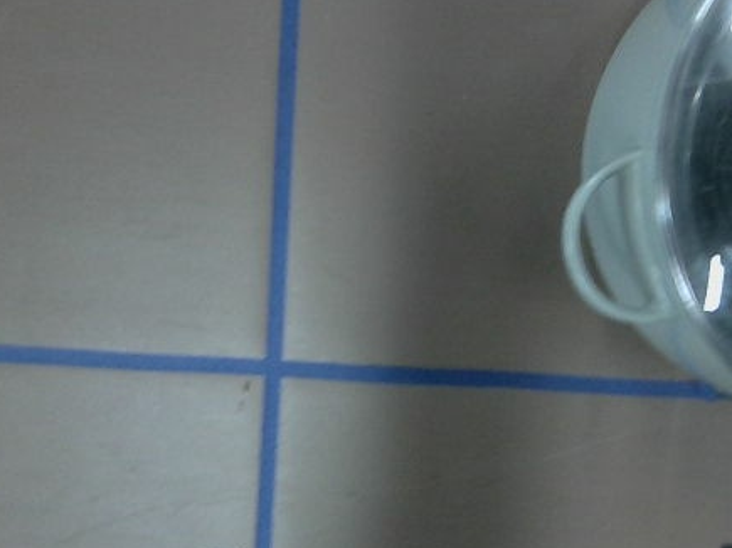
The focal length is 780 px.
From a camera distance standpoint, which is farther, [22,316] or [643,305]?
[22,316]

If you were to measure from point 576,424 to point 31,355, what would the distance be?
31.8 centimetres

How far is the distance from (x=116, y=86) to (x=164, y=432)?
0.199 metres

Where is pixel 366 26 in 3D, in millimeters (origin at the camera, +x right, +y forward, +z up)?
(0, 433, 137)

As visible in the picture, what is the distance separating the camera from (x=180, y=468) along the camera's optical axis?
1.520 ft

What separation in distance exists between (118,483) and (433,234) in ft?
0.773

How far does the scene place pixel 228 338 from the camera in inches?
17.89

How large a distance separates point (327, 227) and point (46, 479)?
0.730 ft

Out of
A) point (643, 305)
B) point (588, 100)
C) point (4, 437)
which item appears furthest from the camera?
point (4, 437)

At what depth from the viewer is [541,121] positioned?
43.4 centimetres

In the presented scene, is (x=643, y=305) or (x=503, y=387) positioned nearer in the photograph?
(x=643, y=305)

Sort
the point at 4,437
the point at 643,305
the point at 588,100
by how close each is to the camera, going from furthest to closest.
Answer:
1. the point at 4,437
2. the point at 588,100
3. the point at 643,305

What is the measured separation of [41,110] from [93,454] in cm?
19.9

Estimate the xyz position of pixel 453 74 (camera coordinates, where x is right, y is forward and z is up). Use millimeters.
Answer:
(49, 433, 111)

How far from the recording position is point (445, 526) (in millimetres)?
460

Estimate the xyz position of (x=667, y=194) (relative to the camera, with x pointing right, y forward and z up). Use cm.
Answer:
(12.3, 31.2, 3.3)

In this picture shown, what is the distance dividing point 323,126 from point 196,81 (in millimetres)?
75

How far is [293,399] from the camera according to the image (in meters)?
0.456

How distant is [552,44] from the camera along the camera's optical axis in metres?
0.429

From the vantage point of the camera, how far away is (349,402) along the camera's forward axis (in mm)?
455

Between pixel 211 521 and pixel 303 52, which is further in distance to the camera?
pixel 211 521

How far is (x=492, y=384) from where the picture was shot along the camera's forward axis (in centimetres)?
45.0

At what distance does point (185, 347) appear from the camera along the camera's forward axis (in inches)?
17.95
